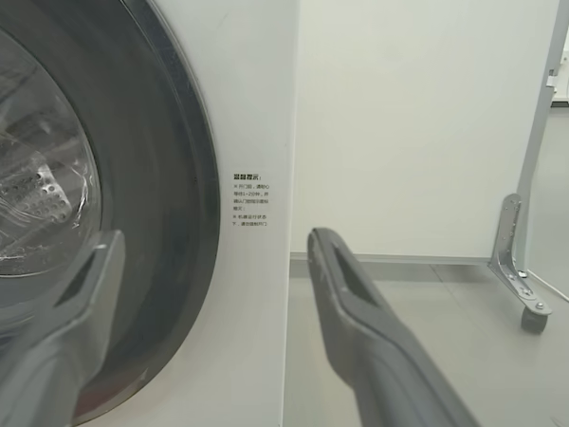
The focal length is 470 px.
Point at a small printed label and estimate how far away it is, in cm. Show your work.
Location: (250, 189)
Edge pixels: (250, 173), (250, 226)
Span in pixels = 226 - 173 = 53 px
Real span: about 4.6 cm
Distance = focal length * real span / span in pixels = 470 * 4.6 / 53 = 40.8 cm
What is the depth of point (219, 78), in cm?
35.8
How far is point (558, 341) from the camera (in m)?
0.95
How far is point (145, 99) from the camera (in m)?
0.35
